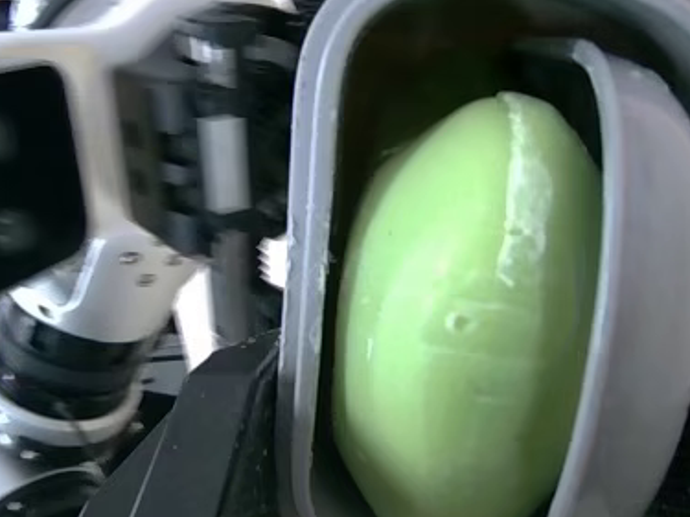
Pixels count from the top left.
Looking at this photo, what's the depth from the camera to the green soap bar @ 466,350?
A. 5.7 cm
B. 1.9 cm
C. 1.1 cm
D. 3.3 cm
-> A
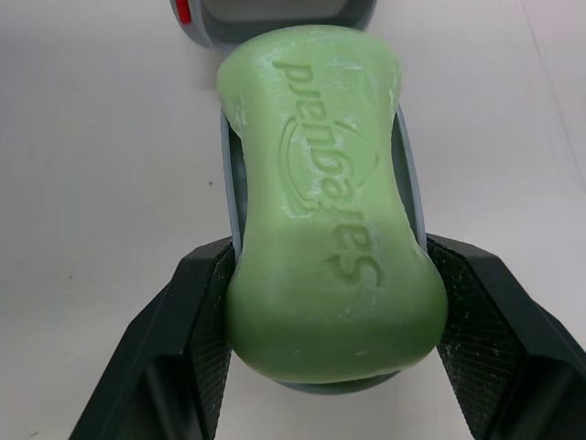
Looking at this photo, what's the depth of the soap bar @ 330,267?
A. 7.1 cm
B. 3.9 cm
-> A
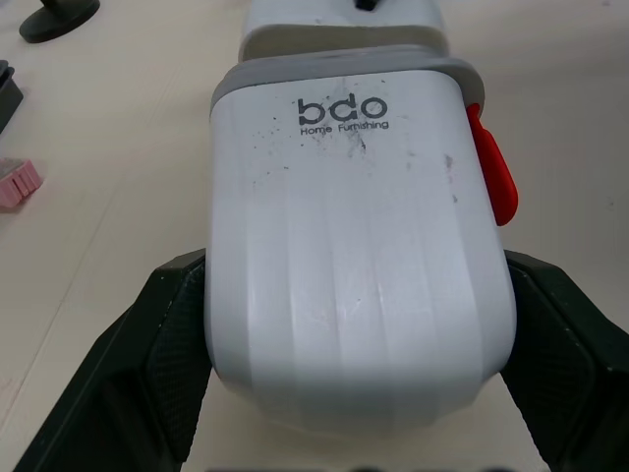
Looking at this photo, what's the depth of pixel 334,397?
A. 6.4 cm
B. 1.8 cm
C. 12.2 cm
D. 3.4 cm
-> A
